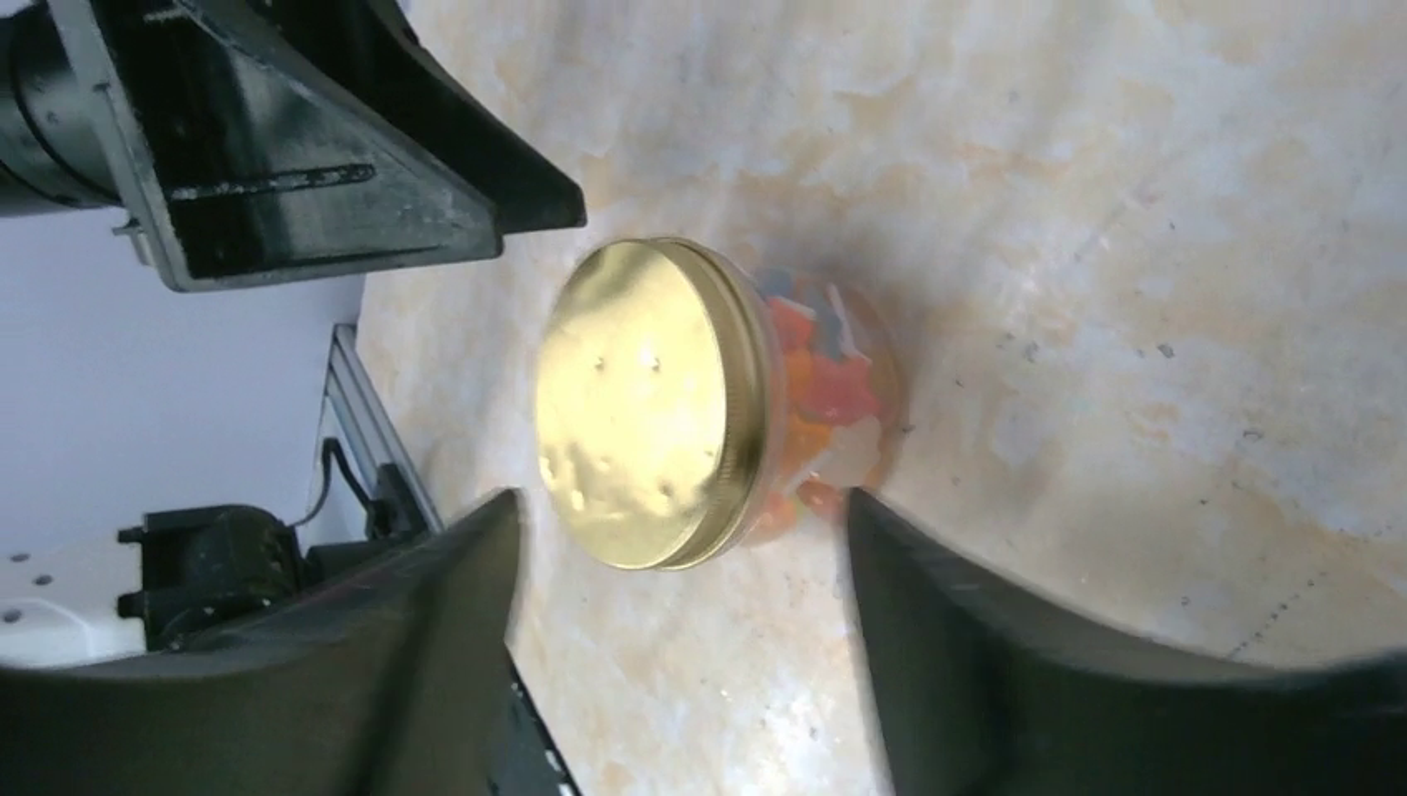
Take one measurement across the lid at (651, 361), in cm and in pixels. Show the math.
Real span ≈ 7.6 cm
Endpoints: (651, 241), (651, 566)
Span in pixels = 566 - 241 = 325 px
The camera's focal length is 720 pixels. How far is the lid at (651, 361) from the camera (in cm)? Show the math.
Distance from the camera = focal length · real span / span in pixels = 720 · 7.6 / 325 = 16.8 cm
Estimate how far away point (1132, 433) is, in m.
0.150
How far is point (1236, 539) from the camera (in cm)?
13.6
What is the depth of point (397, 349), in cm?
53.0
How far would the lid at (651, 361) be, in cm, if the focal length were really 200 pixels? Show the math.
Distance from the camera = focal length · real span / span in pixels = 200 · 7.6 / 325 = 4.7 cm
